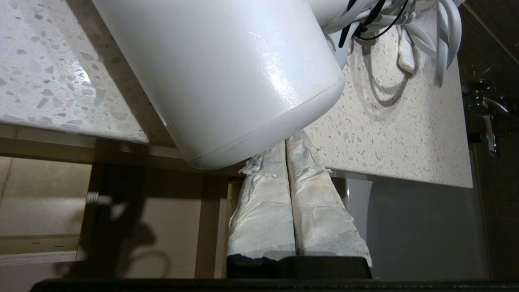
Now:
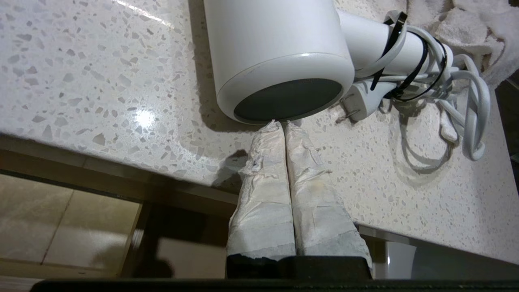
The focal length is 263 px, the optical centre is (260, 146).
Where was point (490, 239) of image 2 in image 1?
[438, 166]
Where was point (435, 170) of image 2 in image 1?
[394, 103]
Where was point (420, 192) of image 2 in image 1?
[376, 126]
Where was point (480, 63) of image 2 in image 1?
out of view
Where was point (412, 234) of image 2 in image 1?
[367, 170]
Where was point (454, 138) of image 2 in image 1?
[411, 67]
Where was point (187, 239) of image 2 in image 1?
[150, 195]
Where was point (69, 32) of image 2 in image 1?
out of view
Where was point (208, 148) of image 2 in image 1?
[112, 90]
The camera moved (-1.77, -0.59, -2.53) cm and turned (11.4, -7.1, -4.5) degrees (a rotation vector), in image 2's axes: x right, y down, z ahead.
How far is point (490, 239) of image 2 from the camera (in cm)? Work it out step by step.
In image 1: (438, 166)
Lens distortion: small
With the camera's turn undone = (438, 166) rotated by (-11.4, 7.1, 4.5) degrees = (495, 243)
Disparity in x = 495 - 490 = 5 px, too small to triangulate
Estimated depth ≈ 25.6 cm
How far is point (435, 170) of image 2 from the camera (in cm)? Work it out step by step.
In image 1: (394, 103)
Lens distortion: small
With the camera's turn undone = (394, 103) rotated by (-11.4, 7.1, 4.5) degrees = (438, 167)
Disparity in x = 438 - 435 = 3 px, too small to triangulate
Estimated depth ≈ 24.3 cm
